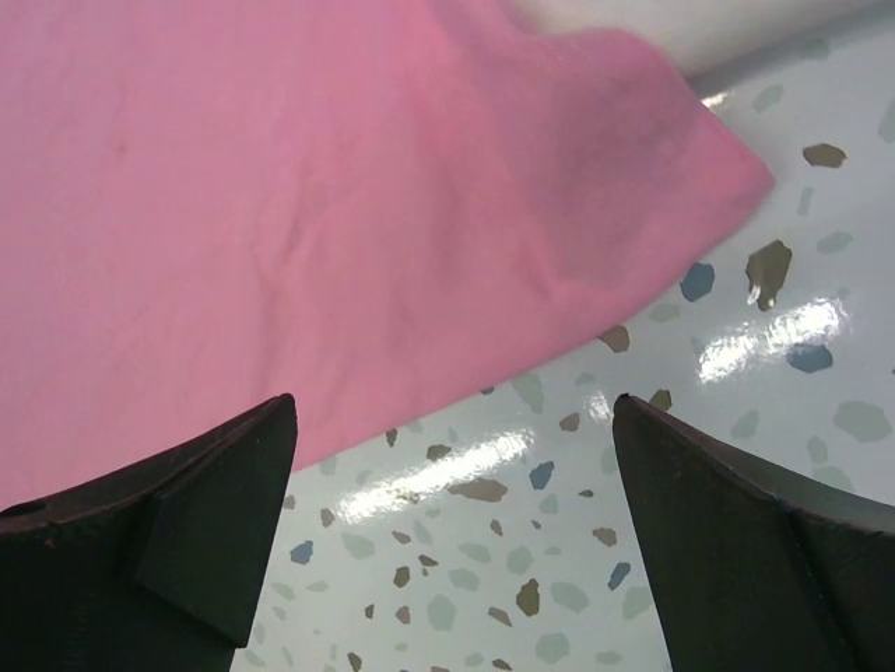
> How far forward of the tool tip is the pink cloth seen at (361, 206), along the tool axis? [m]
0.133 m
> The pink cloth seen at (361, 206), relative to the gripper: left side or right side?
left
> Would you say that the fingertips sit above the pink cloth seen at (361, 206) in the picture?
no
